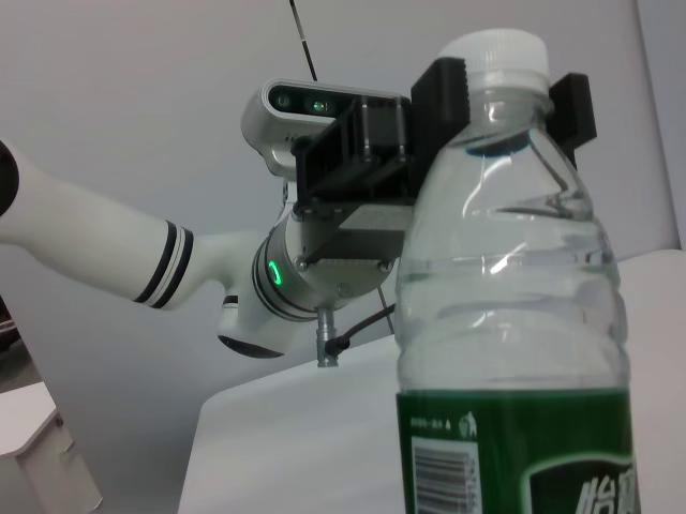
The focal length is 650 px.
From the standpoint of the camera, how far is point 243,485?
0.570m

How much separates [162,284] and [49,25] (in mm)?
396

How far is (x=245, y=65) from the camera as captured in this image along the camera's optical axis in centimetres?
69.1

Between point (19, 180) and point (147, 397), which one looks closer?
point (19, 180)

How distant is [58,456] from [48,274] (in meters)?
1.031

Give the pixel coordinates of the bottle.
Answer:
[504, 322]

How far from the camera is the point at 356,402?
651 millimetres

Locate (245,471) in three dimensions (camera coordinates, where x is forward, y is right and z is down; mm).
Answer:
(590, -94, 193)

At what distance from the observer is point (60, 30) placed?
65.1 cm

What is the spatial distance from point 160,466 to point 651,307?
1.916 ft

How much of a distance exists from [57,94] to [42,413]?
3.768 ft

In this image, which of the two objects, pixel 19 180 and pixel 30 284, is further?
pixel 30 284

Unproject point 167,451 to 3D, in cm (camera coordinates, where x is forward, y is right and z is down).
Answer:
(78.6, -21.9, 23.2)

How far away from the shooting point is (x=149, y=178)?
2.300 feet

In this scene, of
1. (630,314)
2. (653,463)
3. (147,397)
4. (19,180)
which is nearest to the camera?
(19,180)

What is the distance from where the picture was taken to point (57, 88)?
665mm

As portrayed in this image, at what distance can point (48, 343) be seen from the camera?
0.725 meters

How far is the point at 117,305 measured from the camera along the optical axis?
72.6cm
